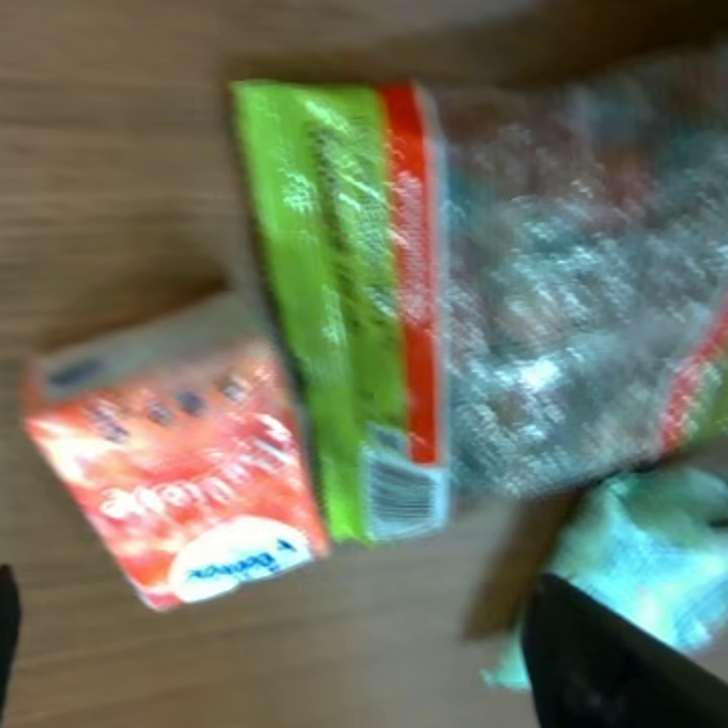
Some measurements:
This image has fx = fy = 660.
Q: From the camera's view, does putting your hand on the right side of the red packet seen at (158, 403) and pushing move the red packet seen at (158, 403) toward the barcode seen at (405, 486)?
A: No.
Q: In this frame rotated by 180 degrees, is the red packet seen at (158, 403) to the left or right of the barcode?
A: Right.
